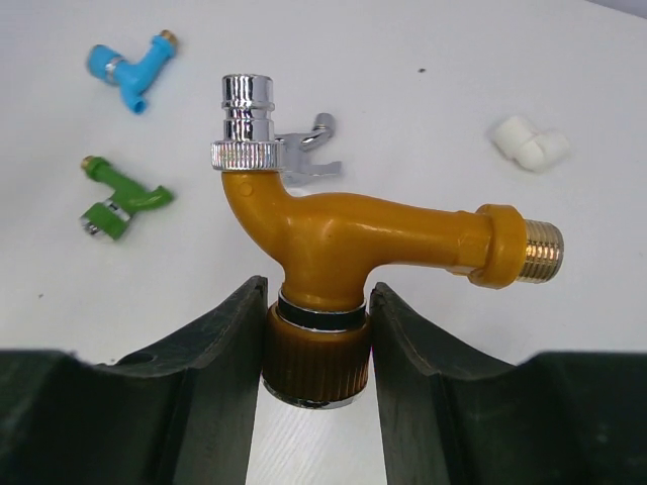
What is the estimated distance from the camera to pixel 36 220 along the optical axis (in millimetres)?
422

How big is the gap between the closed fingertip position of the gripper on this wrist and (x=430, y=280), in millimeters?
248

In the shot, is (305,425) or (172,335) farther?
(305,425)

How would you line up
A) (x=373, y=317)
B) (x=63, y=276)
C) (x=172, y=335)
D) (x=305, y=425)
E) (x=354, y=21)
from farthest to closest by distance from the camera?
(x=354, y=21), (x=63, y=276), (x=305, y=425), (x=373, y=317), (x=172, y=335)

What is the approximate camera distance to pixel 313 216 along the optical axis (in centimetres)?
11.8

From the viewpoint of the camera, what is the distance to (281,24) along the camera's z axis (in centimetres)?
48.3

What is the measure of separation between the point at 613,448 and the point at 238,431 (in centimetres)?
9.2

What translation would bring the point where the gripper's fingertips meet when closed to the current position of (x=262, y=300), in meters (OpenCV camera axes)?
(-0.019, 0.002, -0.015)

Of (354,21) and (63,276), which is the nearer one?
(63,276)

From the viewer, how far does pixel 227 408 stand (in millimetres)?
91

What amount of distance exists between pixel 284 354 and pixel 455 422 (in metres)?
0.073

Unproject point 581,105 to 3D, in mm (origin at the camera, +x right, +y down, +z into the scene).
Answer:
(276, -147, 422)

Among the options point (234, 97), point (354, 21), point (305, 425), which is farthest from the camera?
point (354, 21)

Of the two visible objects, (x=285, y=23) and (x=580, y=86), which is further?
(x=285, y=23)

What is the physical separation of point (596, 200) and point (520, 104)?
0.129 m

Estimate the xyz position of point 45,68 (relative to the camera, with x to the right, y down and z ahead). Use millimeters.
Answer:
(-347, -216, 487)

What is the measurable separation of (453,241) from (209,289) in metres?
0.312

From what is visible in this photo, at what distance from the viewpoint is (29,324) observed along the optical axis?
38.8cm

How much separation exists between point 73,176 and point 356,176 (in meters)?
0.313

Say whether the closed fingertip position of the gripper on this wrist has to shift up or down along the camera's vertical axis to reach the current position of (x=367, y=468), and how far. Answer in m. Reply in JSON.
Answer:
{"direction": "down", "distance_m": 0.172}

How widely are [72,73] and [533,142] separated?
533 millimetres

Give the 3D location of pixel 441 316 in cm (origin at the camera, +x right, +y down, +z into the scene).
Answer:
(10.7, 6.9, 36.4)

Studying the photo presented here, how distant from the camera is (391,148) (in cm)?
42.1

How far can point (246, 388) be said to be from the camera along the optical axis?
11.2cm

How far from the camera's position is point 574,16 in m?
0.459

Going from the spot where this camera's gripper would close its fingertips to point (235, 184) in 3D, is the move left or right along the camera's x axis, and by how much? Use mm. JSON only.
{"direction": "left", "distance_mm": 24}

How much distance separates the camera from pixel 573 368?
0.034m
